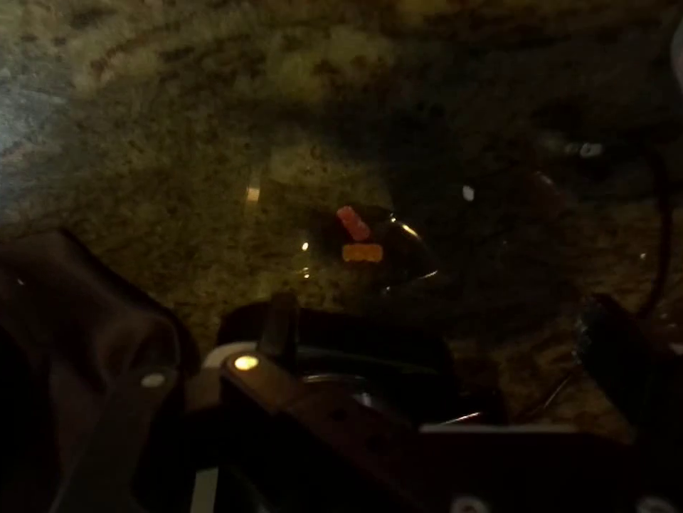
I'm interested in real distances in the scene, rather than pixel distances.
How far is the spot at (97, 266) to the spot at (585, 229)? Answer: Approximately 35.3 centimetres
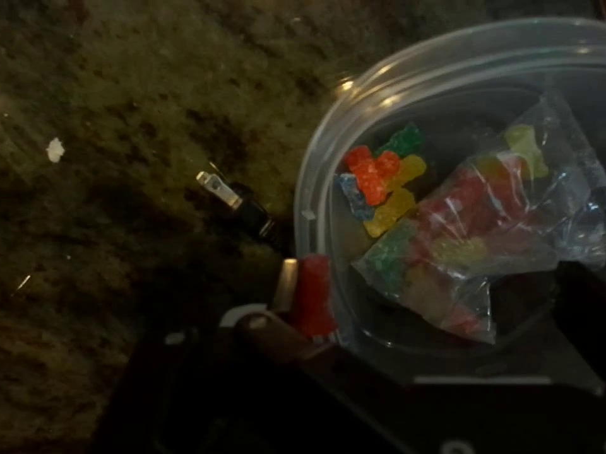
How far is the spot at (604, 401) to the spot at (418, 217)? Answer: Approximately 15.5 centimetres
